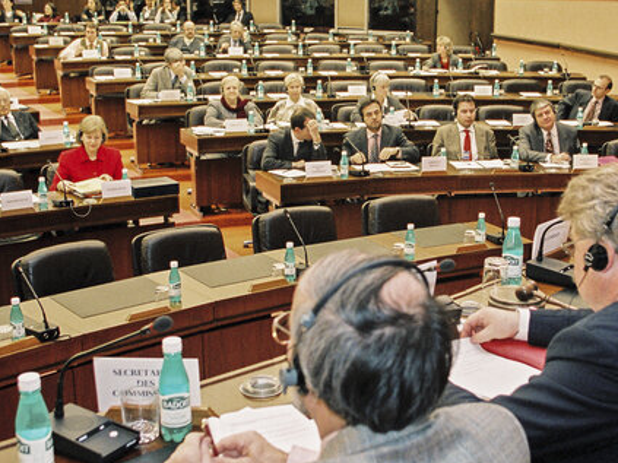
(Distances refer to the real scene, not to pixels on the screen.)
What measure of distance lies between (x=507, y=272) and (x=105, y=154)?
3687 millimetres

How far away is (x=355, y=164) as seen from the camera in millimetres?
6597

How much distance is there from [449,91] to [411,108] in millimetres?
1416

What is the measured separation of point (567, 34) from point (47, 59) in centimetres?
782

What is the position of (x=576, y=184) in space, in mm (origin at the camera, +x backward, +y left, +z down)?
(-1967, -602, -105)

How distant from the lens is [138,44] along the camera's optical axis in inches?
537

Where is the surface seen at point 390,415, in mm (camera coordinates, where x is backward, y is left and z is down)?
(-1245, -115, 258)

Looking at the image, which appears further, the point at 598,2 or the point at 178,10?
the point at 178,10

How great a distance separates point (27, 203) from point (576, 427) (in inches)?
172

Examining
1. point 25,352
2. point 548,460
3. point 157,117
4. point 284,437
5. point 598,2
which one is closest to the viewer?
point 548,460

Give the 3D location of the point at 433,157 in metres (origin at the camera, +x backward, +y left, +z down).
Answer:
(-6.44, -0.91, -0.55)

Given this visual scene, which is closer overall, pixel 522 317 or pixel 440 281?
pixel 522 317

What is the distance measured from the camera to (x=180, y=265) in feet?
14.0

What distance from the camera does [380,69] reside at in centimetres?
1143

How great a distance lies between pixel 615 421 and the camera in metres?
1.65

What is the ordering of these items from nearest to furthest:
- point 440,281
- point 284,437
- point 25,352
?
point 284,437
point 25,352
point 440,281

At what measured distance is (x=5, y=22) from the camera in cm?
1821

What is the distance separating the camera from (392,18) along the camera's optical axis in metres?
17.2

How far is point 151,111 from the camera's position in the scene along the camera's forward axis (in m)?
9.05

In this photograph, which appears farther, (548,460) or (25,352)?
(25,352)

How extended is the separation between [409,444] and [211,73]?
31.7 ft

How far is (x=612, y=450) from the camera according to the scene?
169 cm

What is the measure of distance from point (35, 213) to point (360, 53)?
8475 millimetres
